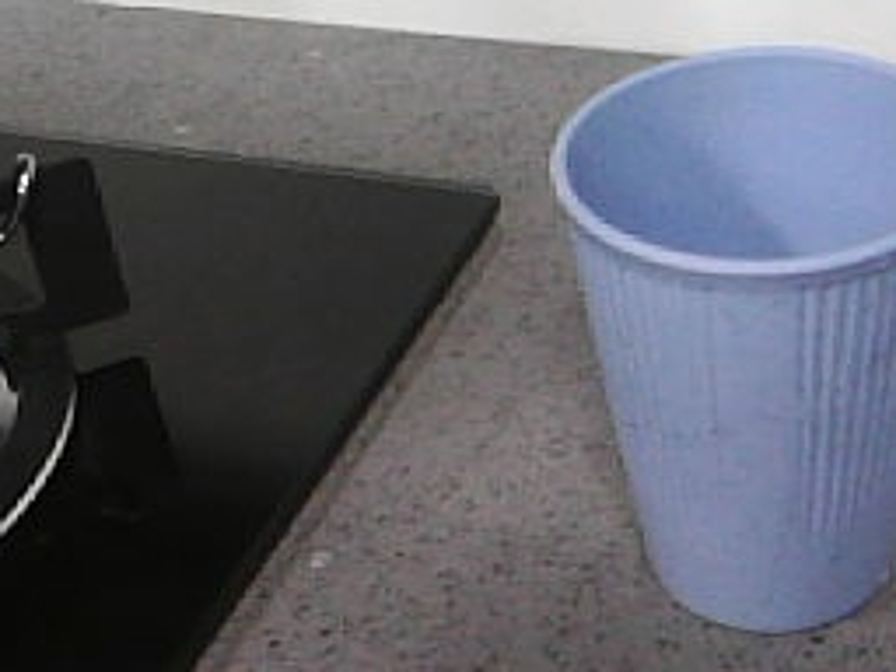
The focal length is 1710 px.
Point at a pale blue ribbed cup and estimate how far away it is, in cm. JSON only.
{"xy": [764, 201], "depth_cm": 37.3}
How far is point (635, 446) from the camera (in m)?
0.351
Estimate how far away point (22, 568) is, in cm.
40.3
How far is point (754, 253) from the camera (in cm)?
38.1
